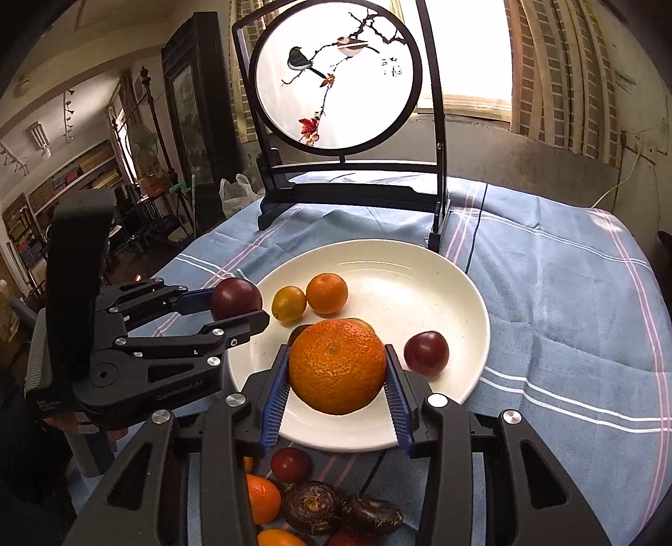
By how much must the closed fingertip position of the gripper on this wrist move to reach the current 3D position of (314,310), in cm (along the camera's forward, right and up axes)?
(14.3, -2.5, 1.1)

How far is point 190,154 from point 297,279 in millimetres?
1730

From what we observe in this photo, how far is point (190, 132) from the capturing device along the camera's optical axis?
4.239 ft

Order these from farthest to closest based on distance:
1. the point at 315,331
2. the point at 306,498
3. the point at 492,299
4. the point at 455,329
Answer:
1. the point at 492,299
2. the point at 455,329
3. the point at 306,498
4. the point at 315,331

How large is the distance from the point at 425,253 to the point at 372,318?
0.102 m

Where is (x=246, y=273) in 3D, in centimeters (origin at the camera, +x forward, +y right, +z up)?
(36.6, -13.5, 1.9)

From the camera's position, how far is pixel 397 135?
948 mm

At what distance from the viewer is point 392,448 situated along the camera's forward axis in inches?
6.60

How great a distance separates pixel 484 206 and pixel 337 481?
48.9 centimetres

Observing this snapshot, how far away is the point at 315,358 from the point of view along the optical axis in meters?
0.099

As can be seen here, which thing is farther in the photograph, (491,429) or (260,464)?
(260,464)

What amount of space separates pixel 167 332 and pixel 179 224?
2602 millimetres

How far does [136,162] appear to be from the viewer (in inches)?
79.49

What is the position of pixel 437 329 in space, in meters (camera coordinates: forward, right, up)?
(0.241, 0.098, -0.043)

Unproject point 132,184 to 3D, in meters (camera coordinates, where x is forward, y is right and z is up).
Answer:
(2.758, -3.102, 1.534)

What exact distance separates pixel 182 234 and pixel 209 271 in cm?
218.1

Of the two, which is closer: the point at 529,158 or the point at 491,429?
the point at 491,429

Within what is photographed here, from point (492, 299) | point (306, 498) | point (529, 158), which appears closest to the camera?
point (306, 498)

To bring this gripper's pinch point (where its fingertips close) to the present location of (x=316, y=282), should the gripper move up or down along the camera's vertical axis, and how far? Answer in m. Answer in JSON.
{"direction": "up", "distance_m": 0.040}

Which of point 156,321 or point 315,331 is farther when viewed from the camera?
point 156,321

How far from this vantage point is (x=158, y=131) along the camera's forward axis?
4.750ft

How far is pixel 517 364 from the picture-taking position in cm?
19.4

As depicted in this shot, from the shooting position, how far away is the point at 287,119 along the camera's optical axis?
1.262ft

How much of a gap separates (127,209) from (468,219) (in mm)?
4577

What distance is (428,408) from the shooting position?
0.232 feet

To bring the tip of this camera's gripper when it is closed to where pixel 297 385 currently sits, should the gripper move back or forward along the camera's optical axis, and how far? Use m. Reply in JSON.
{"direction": "back", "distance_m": 0.030}

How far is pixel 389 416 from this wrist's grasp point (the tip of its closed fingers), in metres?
0.095
